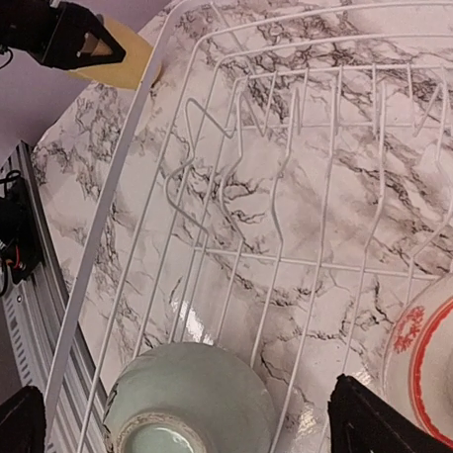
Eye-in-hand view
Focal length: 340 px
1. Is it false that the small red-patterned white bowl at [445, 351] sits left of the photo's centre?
yes
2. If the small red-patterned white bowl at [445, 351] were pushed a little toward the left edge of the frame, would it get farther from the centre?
no
